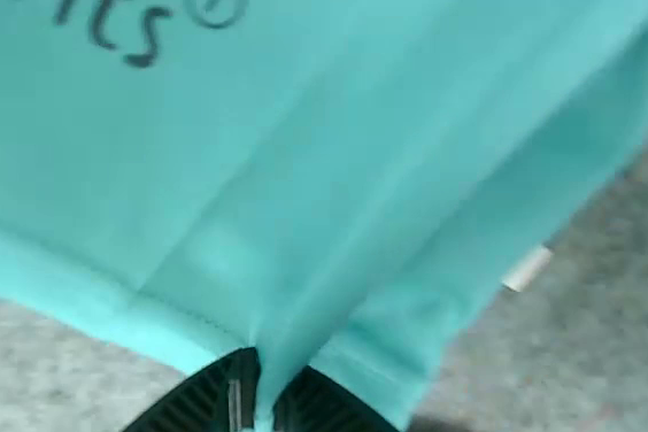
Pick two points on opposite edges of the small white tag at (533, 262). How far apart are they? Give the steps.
True size ≈ 1.4 cm
Endpoints: (509, 287), (547, 249)
Size in the image = √((547 - 509)² + (287 - 249)²) = 54 px
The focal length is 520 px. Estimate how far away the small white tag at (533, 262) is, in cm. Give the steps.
Distance = focal length × true size / size in the image = 520 × 1.4 / 54 = 13.5 cm
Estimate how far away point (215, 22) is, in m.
0.116
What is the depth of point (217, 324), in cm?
13.7
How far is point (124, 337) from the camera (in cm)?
13.5
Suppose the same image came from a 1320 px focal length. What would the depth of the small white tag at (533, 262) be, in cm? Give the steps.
Distance = focal length × true size / size in the image = 1320 × 1.4 / 54 = 34.2 cm
